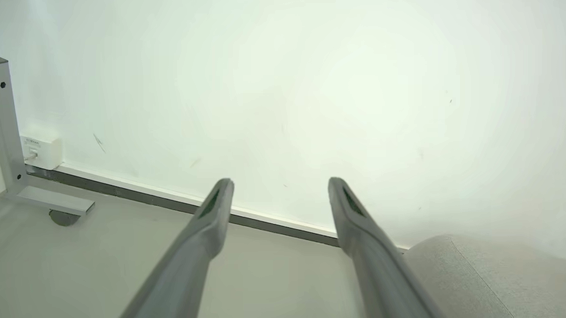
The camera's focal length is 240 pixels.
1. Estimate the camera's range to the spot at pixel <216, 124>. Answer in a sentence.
Along the camera's viewing axis, the spot at pixel <216, 124> is 62.1 centimetres out.
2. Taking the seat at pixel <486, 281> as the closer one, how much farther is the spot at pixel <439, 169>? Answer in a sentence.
The spot at pixel <439, 169> is more remote from the camera than the seat at pixel <486, 281> by 28.7 centimetres.
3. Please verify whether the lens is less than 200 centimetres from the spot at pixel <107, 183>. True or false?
true
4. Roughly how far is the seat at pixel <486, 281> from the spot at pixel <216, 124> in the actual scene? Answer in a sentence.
The direct distance between the seat at pixel <486, 281> and the spot at pixel <216, 124> works out to 69.6 centimetres.
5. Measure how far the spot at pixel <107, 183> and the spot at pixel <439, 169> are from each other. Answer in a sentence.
distance from the spot at pixel <107, 183> to the spot at pixel <439, 169> is roughly 101.3 centimetres
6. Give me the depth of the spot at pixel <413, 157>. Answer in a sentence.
From the lens, the spot at pixel <413, 157> is about 71.1 centimetres away.
